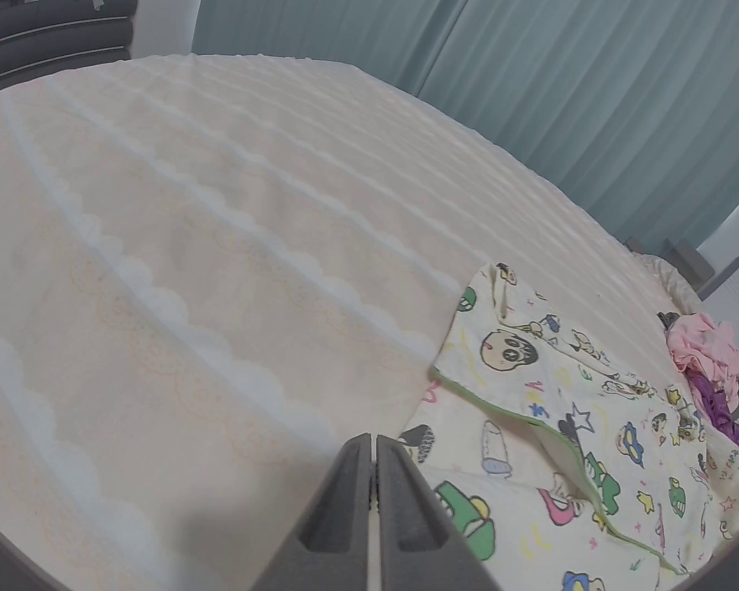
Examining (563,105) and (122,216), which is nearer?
(122,216)

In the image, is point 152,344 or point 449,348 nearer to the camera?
point 152,344

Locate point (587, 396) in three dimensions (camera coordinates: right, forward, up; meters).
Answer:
(0.184, 0.199, -0.086)

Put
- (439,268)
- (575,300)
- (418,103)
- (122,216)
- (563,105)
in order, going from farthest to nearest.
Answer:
1. (563,105)
2. (418,103)
3. (575,300)
4. (439,268)
5. (122,216)

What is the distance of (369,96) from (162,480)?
2.546 ft

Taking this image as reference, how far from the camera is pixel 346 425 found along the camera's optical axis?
0.401 feet

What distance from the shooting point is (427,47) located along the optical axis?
3.357 ft

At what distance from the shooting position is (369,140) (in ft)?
1.245

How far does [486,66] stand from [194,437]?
4.932 feet

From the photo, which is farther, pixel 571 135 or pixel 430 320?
pixel 571 135

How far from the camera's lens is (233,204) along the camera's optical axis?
0.184 m

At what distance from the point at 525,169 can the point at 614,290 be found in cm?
59.6

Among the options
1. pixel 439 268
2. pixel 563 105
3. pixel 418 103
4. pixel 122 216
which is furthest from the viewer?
pixel 563 105

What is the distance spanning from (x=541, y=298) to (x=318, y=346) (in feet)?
0.760

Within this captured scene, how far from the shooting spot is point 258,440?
0.339 feet

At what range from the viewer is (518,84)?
98.5 centimetres

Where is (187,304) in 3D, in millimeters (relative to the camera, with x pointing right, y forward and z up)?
(-89, 126, -4)

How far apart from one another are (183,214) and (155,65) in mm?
448

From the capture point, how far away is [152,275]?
12.6 centimetres

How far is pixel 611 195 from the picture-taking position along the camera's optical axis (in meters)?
1.079

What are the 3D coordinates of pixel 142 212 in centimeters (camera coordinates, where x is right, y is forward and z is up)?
(-14.2, 14.7, 5.2)

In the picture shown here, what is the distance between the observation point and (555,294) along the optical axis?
301 millimetres

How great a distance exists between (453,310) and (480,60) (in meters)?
1.370
